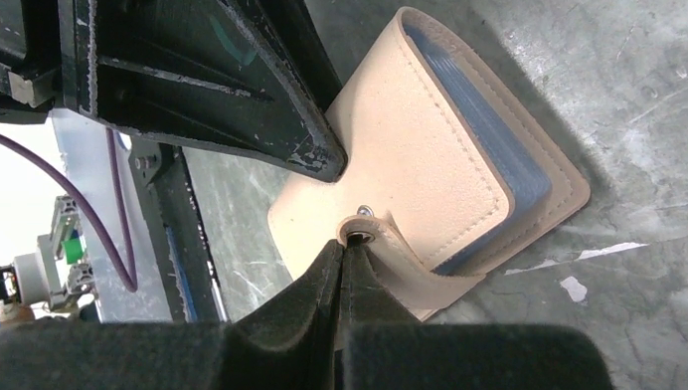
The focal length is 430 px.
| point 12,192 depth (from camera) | 198.2 cm |
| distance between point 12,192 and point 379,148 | 237.8 cm |
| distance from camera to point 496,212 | 10.7 cm |
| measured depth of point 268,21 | 12.5 cm |
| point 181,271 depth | 37.7 cm |
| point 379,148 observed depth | 13.8 cm |
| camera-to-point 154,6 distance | 12.6 cm |
